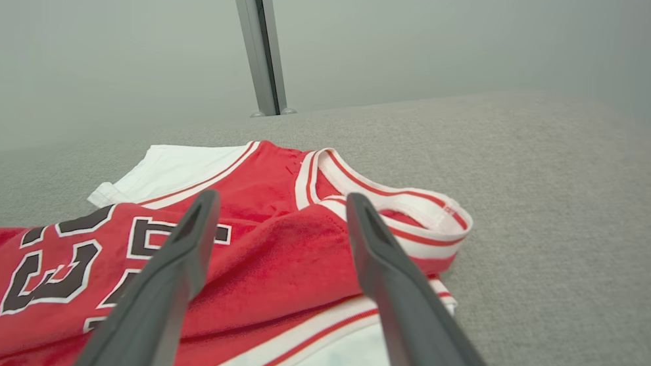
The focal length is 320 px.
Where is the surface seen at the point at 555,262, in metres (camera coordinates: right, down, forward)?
(0.139, 0.048, 0.208)

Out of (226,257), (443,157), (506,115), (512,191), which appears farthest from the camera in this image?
(506,115)

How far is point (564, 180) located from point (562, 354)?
15.0cm

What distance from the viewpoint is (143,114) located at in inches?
27.19

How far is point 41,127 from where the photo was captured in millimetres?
702

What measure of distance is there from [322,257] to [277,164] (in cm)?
14.0

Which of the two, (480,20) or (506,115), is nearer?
(506,115)

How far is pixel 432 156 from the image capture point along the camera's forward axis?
30.1cm

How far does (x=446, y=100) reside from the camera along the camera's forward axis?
1.364ft

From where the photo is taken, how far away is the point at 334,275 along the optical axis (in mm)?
173

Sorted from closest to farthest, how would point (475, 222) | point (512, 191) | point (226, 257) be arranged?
point (226, 257) → point (475, 222) → point (512, 191)

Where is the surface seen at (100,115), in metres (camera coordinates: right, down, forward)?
(-0.526, -0.160, 0.689)

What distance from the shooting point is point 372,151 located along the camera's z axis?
1.033 ft

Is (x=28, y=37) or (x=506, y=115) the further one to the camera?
(x=28, y=37)

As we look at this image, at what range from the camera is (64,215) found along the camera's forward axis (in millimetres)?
264

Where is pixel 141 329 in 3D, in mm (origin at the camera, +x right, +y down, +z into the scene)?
(-36, 29, 58)

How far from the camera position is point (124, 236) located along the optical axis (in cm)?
18.0

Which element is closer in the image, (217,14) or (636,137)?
(636,137)

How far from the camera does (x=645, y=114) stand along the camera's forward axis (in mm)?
714

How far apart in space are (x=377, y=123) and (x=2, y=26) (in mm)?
788

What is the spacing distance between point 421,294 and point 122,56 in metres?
0.75

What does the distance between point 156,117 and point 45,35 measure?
0.874 ft
